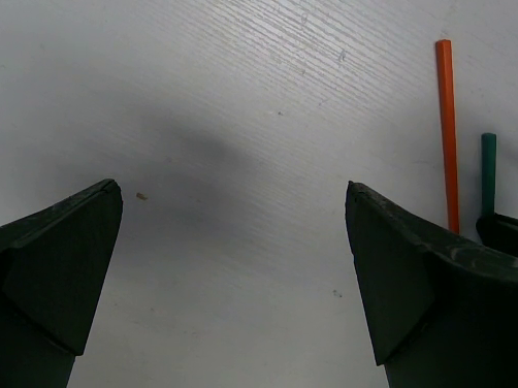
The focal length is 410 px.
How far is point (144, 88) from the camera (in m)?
0.243
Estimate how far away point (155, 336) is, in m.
0.275
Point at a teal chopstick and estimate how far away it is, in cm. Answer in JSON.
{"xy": [488, 139], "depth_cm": 26.6}
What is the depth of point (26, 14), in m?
0.231
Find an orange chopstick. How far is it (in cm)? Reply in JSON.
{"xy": [445, 60], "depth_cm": 25.2}
